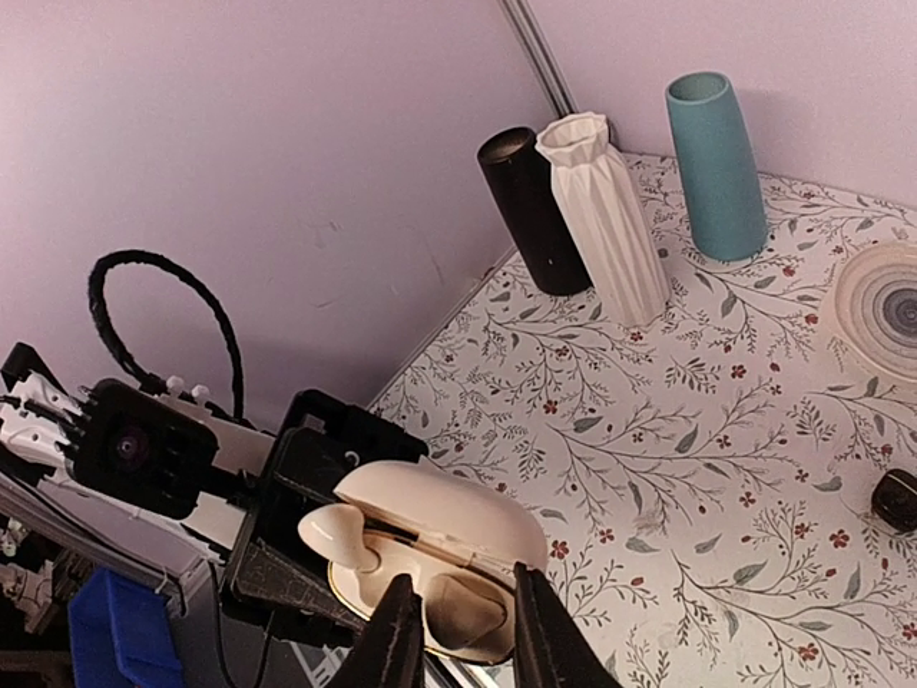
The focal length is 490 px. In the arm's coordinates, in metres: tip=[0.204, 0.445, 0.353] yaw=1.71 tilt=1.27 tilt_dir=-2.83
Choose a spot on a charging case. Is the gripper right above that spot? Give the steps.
Charging case: at (447, 531)
Spot straight below the gripper: (480, 597)
Gap right in the image: about 0.000 m
Gap up in the image: about 0.011 m
Image right, in the arm's axes = (cos(yaw), sin(yaw)) = (cos(1.71), sin(1.71)) = (-0.139, 0.990)
Image up, in the arm's axes = (-sin(yaw), cos(yaw)) = (-0.990, -0.139)
Move = gap right * image right + gap up * image up = 0.000 * (-0.139, 0.990) + 0.011 * (-0.990, -0.139) = (-0.011, -0.002) m
New position = tip + move = (0.204, 0.445) + (-0.011, -0.002) = (0.193, 0.443) m
Length of the move = sqrt((-0.011)^2 + (-0.002)^2) = 0.011 m
Lined up (within 0.02 m)? 0.011 < 0.02, so yes
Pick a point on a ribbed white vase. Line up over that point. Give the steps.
Ribbed white vase: at (593, 187)
Spot straight below the gripper: (480, 597)
Gap right in the image: about 0.061 m
Gap up in the image: about 0.356 m
Image right, in the arm's axes = (cos(yaw), sin(yaw)) = (cos(1.71), sin(1.71)) = (-0.139, 0.990)
Image up, in the arm's axes = (-sin(yaw), cos(yaw)) = (-0.990, -0.139)
Move = gap right * image right + gap up * image up = 0.061 * (-0.139, 0.990) + 0.356 * (-0.990, -0.139) = (-0.361, 0.011) m
New position = tip + move = (0.204, 0.445) + (-0.361, 0.011) = (-0.157, 0.456) m
Length of the move = sqrt((-0.361)^2 + 0.011^2) = 0.361 m
Already lined up (within 0.02 m)? 0.361 >= 0.02, so no
